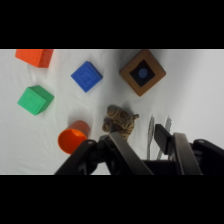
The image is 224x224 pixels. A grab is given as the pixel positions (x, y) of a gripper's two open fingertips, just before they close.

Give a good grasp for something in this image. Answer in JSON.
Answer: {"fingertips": [[78, 86], [99, 67]]}

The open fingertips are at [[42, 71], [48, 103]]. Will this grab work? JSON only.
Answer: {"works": false, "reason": "finger_hits_object"}

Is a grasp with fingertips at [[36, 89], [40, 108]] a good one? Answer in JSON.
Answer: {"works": false, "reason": "too_narrow"}

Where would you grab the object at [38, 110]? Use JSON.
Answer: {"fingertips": [[35, 83], [40, 114]]}

